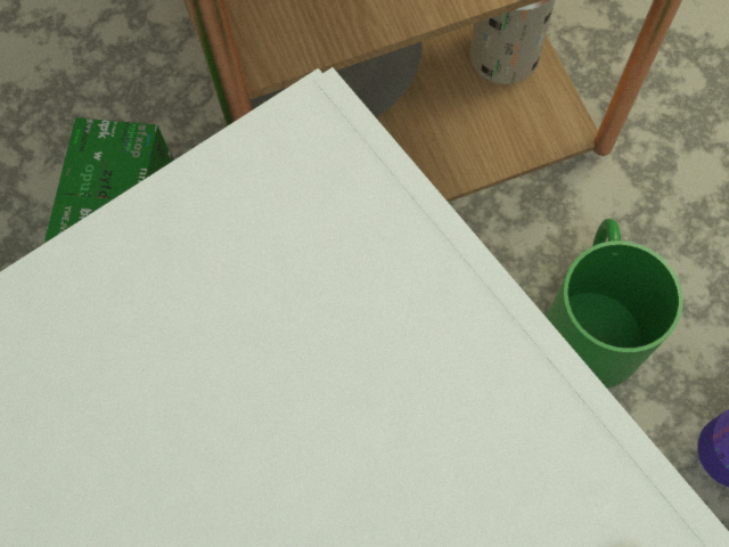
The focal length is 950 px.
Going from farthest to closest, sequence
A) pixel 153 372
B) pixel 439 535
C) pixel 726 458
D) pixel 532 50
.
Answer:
pixel 532 50 → pixel 726 458 → pixel 153 372 → pixel 439 535

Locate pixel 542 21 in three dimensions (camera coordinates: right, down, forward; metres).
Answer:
(0.151, -0.214, 0.802)

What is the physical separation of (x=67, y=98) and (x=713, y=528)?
0.751m

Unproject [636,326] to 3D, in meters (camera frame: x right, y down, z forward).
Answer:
(0.231, 0.045, 0.806)

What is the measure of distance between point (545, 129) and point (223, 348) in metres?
0.587

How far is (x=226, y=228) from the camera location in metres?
0.365

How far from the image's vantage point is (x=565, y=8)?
0.925 meters

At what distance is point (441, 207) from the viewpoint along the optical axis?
0.365 metres

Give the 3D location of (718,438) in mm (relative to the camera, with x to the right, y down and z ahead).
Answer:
(270, 126, 723)

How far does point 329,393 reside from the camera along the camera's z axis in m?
0.341

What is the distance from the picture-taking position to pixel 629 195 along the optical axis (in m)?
0.853

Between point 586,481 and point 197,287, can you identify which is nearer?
point 586,481

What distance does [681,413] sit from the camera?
78.3cm

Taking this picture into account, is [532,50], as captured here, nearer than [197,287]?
No

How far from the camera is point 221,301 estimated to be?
1.162 ft

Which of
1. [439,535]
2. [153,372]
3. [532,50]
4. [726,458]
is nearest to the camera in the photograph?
[439,535]

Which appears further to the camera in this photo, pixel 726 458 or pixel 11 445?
pixel 726 458

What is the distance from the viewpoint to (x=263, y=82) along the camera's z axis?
582 mm

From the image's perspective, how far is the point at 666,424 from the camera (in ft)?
2.558

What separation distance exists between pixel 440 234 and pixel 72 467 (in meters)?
0.159

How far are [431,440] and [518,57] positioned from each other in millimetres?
577

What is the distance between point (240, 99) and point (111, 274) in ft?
0.767

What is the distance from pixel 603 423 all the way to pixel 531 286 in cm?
49.6
